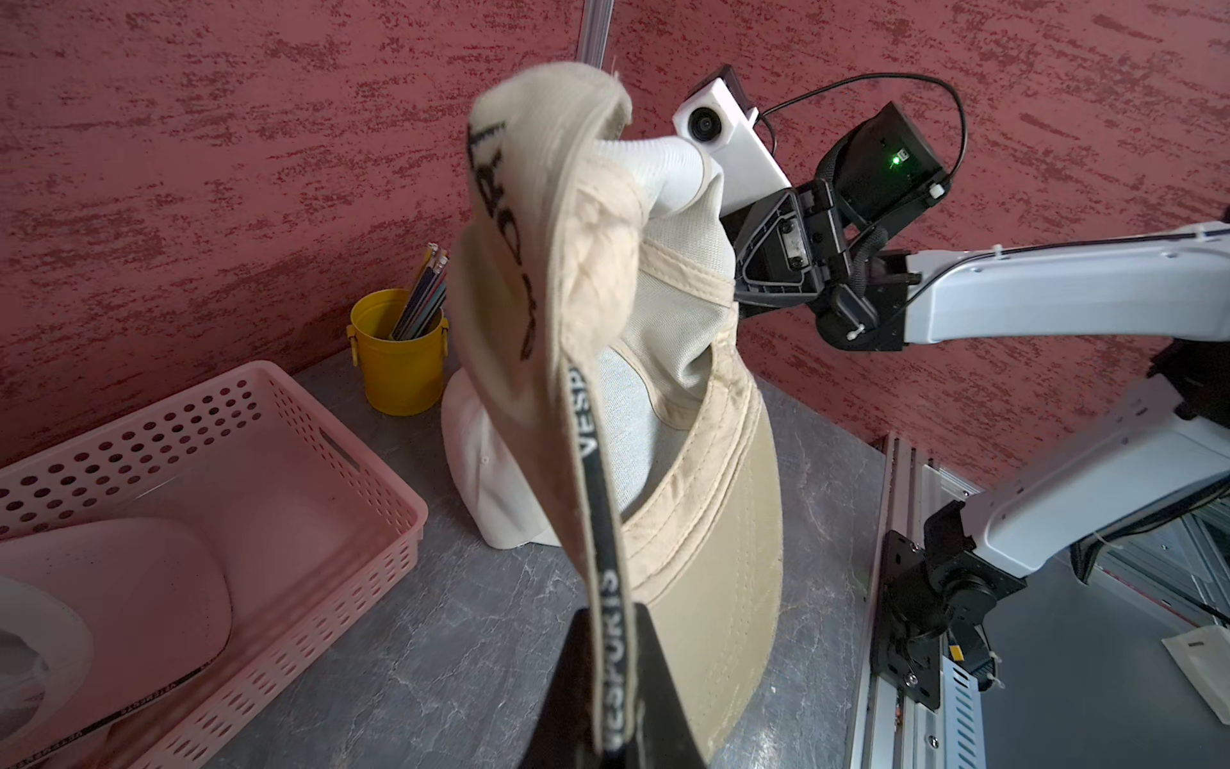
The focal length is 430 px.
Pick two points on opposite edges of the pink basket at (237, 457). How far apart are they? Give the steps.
Real size ≈ 26.1 cm
Opposite edges: (159, 402), (285, 686)
Size in pixels = √((285 − 159)² + (686 − 402)²) = 311 px
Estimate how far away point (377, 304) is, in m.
0.515
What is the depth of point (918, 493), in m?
0.687
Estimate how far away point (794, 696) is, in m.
0.439
